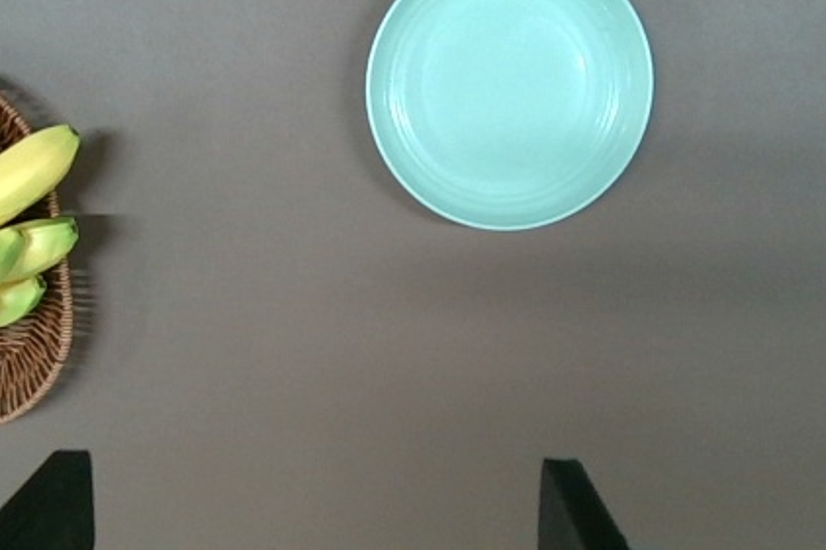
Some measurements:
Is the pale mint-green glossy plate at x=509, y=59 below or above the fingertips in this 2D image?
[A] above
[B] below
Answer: [A] above
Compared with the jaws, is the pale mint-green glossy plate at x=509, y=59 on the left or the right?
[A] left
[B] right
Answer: [B] right
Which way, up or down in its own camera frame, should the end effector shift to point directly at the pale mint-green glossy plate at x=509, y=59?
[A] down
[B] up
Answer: [B] up
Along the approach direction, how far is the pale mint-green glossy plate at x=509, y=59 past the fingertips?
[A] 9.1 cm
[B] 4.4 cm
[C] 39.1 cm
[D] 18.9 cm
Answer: [C] 39.1 cm
